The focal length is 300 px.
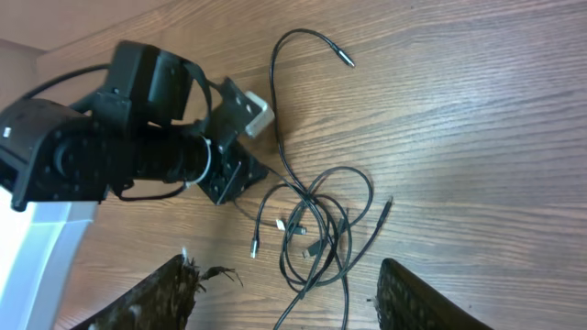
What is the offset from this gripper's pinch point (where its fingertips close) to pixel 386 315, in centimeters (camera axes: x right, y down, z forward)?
(2.9, 1.1, -0.6)

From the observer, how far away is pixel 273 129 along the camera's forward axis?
1.544 feet

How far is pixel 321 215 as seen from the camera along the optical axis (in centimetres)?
43.6

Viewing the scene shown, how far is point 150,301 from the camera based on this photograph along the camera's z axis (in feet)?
0.23

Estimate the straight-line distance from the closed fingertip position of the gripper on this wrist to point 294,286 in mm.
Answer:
398

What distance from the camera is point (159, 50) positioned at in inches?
10.10

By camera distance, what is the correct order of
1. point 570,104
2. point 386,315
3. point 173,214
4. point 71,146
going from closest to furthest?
point 386,315
point 71,146
point 570,104
point 173,214

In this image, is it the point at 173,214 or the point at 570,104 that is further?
the point at 173,214

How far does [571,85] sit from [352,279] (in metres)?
0.34

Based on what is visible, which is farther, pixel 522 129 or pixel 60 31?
pixel 60 31

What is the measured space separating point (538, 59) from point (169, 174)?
16.14 inches

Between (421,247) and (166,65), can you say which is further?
(421,247)

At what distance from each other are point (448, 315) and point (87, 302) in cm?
90.7

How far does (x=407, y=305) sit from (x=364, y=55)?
1.258 ft

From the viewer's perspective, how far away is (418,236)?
37.8 cm

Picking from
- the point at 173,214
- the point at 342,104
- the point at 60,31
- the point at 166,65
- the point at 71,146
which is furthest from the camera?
the point at 60,31

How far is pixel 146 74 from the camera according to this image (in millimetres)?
253

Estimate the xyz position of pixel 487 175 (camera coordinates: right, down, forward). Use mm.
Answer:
(228, 14, 342)

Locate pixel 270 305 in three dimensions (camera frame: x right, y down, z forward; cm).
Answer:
(-3.4, 23.2, 48.3)

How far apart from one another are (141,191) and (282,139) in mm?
351

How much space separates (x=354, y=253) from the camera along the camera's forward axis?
16.42 inches

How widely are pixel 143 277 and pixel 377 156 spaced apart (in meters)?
0.55

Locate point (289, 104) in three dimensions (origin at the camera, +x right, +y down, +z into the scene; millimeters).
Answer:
(-2, -90, 458)

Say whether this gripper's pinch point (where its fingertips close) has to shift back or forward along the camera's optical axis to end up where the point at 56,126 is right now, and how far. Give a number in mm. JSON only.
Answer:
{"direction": "forward", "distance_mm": 104}

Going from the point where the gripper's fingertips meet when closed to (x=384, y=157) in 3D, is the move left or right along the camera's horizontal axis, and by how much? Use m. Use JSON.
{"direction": "right", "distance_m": 0.125}

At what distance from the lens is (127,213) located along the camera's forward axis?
2.119 feet

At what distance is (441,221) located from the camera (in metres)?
0.36
